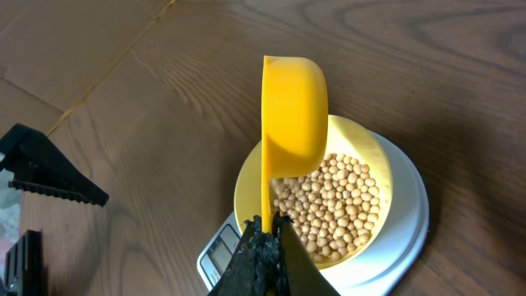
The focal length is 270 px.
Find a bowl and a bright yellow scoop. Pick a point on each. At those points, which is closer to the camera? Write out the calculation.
Bowl: pixel (351, 141), depth ≈ 20.7 cm
Bright yellow scoop: pixel (294, 109), depth ≈ 10.4 cm
Comparison: 10.4 < 20.7
Closer: bright yellow scoop
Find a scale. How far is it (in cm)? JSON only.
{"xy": [367, 275], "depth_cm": 18.8}
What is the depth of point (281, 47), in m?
0.423
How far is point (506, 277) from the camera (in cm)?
17.8
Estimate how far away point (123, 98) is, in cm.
63.2
